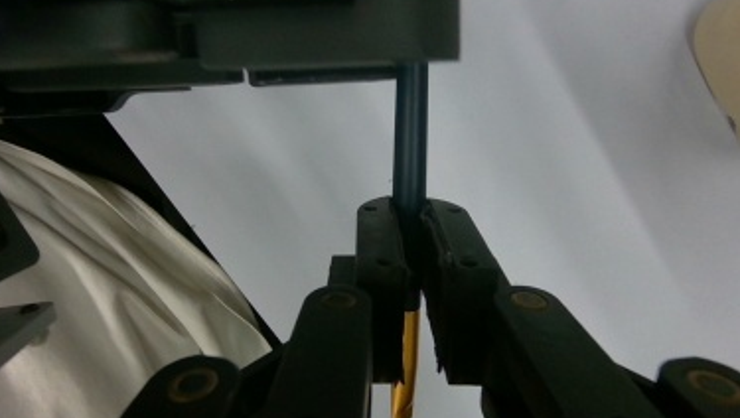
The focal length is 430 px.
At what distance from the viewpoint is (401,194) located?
90mm

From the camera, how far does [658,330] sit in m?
0.231

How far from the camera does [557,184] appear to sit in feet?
0.704

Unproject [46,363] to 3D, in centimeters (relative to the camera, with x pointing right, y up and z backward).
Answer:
(-18.8, -9.0, -24.9)

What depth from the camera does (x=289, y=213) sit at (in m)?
0.237

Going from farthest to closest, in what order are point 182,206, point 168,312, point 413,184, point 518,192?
point 168,312 > point 182,206 > point 518,192 > point 413,184

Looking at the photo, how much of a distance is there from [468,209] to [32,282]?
0.254 meters

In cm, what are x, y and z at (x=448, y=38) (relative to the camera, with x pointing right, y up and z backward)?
(1.2, 2.5, -6.3)

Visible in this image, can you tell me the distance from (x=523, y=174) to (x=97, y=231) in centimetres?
26.8

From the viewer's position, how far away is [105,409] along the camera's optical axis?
260mm

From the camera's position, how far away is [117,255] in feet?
0.928

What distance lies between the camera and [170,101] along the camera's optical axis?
22.6 cm

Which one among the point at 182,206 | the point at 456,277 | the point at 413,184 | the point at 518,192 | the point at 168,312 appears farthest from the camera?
the point at 168,312

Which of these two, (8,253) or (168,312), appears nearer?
(8,253)

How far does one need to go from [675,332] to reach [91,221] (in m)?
0.359

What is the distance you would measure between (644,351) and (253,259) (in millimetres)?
225

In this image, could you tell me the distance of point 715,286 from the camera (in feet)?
0.723

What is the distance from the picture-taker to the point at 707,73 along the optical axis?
0.182 meters

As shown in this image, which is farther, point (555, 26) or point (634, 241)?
point (634, 241)

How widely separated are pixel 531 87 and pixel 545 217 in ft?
0.217

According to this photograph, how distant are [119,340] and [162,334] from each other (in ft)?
0.083

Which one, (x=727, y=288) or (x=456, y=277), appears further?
(x=727, y=288)

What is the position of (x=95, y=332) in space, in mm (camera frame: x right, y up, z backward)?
(-168, -76, -263)
